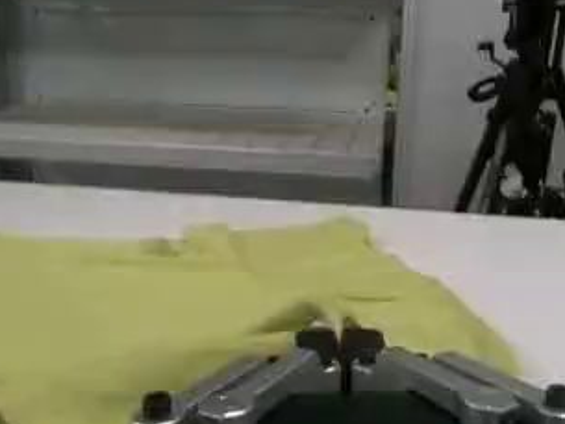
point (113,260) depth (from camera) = 1.5 feet
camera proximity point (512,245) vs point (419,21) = Point (512,245)
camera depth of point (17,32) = 4.8 feet
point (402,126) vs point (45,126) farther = Point (402,126)
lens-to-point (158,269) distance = 1.4 feet
